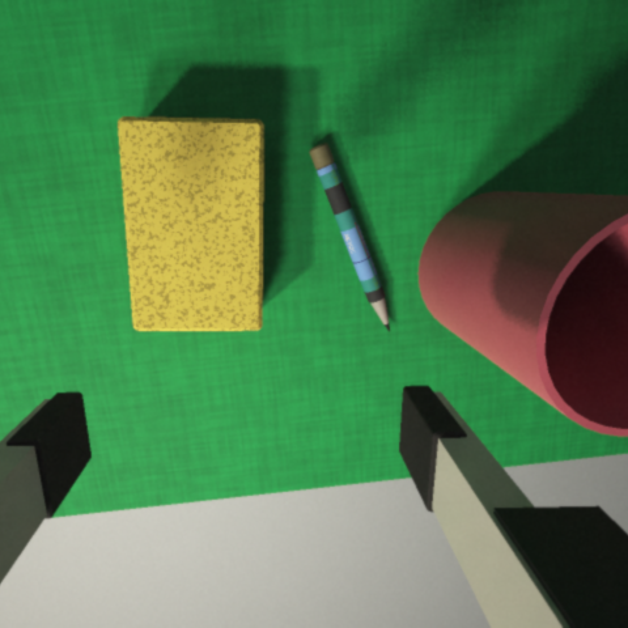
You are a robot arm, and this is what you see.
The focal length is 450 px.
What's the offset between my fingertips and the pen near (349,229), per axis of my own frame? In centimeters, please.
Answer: Right by 5.0 cm; up by 4.8 cm; forward by 11.9 cm
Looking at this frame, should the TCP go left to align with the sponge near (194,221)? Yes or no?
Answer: Yes
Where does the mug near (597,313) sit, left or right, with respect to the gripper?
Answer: Right
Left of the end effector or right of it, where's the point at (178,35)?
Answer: Left
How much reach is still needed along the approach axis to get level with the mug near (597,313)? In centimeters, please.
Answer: 9.4 cm
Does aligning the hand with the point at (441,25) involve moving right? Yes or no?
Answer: Yes
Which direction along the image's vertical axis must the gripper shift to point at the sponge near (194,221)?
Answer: Up
